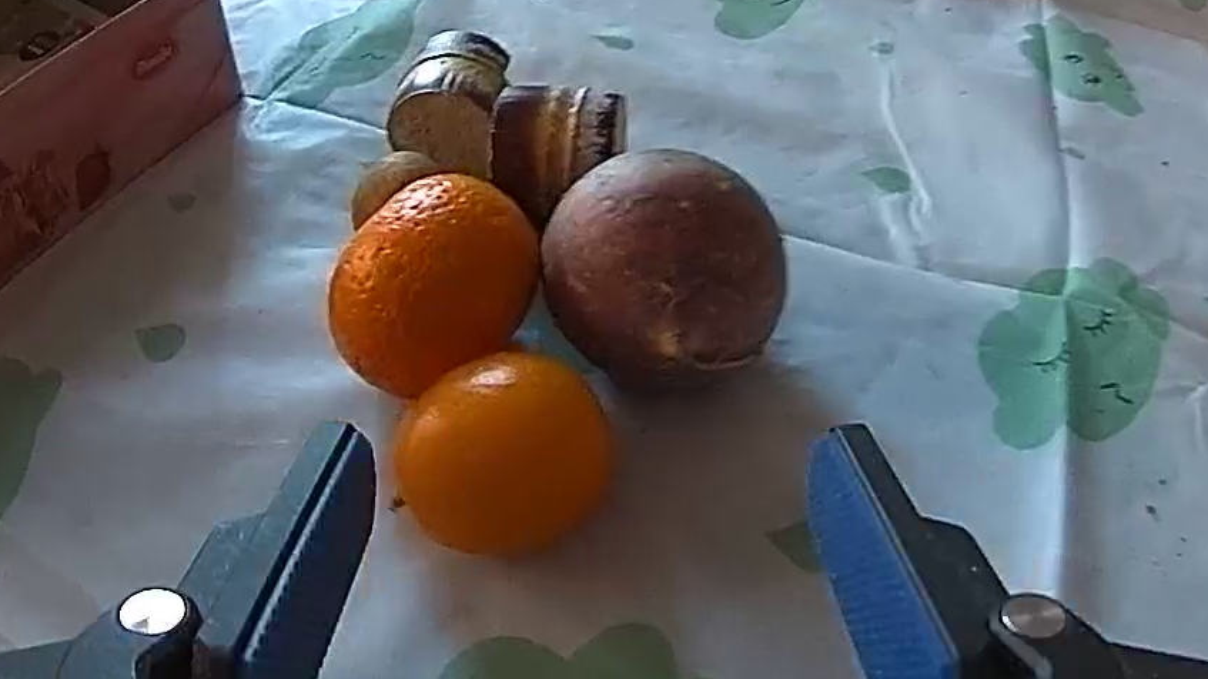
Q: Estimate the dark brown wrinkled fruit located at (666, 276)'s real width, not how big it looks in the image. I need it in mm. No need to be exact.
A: 46 millimetres
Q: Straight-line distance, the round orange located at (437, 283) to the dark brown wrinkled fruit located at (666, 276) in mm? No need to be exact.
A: 42 millimetres
